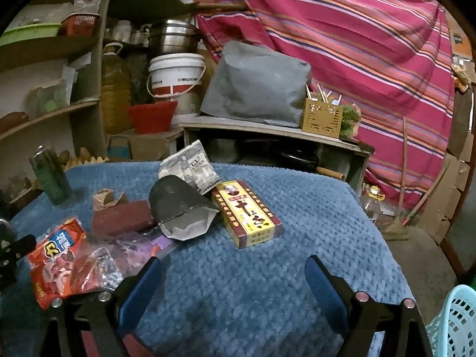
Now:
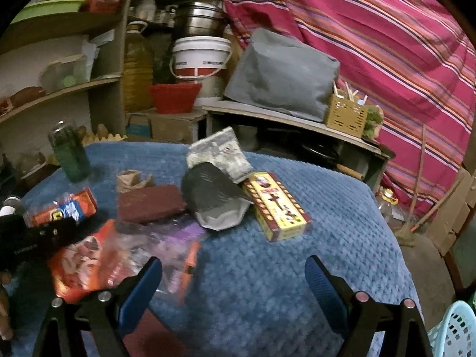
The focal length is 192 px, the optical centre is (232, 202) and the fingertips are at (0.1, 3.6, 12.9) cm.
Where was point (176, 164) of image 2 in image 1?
[149, 181]
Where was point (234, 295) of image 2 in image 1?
[201, 303]
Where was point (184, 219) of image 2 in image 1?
[153, 232]
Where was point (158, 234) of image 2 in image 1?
[128, 247]
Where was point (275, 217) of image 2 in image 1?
[242, 223]
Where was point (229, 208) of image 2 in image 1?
[196, 218]
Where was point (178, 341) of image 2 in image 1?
[144, 347]
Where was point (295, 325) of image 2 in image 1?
[266, 331]
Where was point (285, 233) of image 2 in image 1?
[253, 238]
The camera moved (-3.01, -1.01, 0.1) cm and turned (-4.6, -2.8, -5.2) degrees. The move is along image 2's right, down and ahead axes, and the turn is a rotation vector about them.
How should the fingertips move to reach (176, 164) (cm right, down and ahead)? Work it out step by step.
Match in image 1: (149, 181)
Lens distortion: too large to triangulate
Depth by eye: about 33.5 cm
Right of the camera: about -10.3 cm
Down from the camera: about -7.0 cm
From the fingertips = (right, down, depth) - fingertips = (-10.3, -7.0, 33.5) - (0.1, 3.6, 12.9) = (-10.4, -10.6, 20.6) cm
Would closing now pinch that exact spot? no
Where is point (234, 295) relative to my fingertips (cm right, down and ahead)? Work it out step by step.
Match in image 1: (201, 303)
Lens distortion: too large to triangulate
Depth by eye: about 16.2 cm
Right of the camera: about 0.2 cm
Down from the camera: about 8.6 cm
From the fingertips = (right, down, depth) - fingertips = (0.2, 8.6, 16.2) - (0.1, 3.6, 12.9) = (0.1, 5.0, 3.3) cm
Would closing now pinch that exact spot? no
